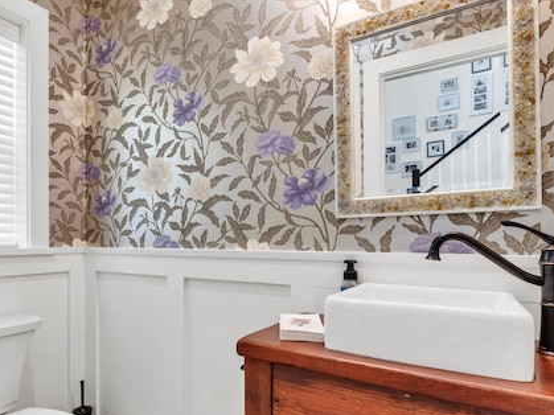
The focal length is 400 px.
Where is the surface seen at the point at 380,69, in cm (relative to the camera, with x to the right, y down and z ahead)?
(30, -42, 129)

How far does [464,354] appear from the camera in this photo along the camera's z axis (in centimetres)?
80

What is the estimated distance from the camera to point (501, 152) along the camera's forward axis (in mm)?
1146

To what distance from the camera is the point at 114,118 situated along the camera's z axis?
184cm

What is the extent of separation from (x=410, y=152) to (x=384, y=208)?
7.0 inches

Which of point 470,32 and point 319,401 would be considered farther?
point 470,32

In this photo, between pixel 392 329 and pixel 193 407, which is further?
pixel 193 407

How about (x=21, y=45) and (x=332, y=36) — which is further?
(x=21, y=45)

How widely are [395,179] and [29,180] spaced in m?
1.51

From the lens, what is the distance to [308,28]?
1398 millimetres

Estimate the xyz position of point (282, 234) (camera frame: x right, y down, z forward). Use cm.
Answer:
(1, 10, 142)

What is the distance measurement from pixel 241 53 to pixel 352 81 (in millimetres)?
458

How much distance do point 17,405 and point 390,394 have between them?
1.62 meters

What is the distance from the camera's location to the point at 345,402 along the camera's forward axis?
2.76ft

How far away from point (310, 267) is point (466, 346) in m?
0.61

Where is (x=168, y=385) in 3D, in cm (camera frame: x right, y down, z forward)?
(-46, 75, 162)

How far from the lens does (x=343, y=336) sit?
90 cm

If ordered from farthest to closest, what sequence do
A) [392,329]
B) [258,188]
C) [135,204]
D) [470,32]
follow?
[135,204]
[258,188]
[470,32]
[392,329]

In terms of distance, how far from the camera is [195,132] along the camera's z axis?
1.61m

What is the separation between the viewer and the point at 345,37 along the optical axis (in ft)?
4.35

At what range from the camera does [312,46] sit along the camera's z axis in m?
1.39

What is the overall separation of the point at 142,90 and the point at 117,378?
4.36 ft

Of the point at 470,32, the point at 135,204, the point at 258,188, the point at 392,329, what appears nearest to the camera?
the point at 392,329
